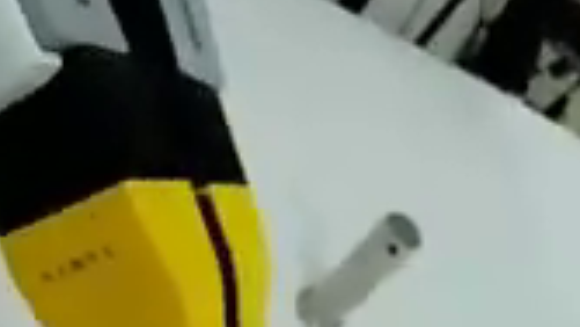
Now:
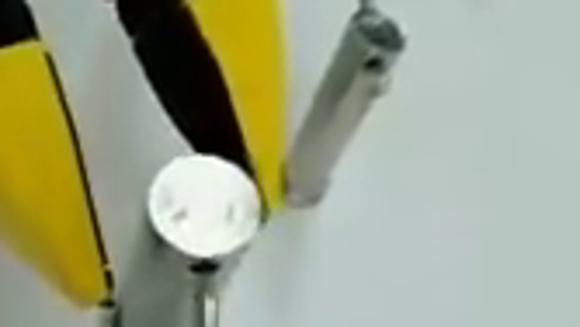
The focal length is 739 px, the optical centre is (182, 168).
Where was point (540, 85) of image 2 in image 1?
out of view
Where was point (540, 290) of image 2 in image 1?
out of view
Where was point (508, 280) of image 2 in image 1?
out of view
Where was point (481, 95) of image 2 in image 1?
out of view
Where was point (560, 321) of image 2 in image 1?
out of view
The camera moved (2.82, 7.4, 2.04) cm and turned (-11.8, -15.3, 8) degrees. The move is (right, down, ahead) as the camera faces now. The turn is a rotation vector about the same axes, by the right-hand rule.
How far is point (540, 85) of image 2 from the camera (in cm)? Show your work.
Same point in image 1: out of view, so can't triangulate
Estimated depth ≈ 24.7 cm
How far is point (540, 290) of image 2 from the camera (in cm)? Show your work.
Same point in image 1: out of view, so can't triangulate
Estimated depth ≈ 19.9 cm
